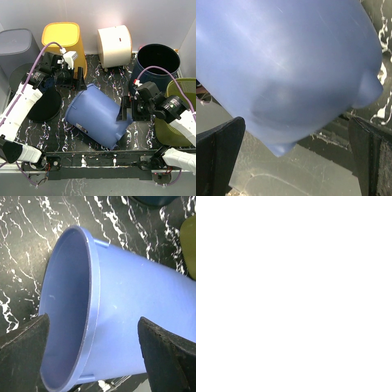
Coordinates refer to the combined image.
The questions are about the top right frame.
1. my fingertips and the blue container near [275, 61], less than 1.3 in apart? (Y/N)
N
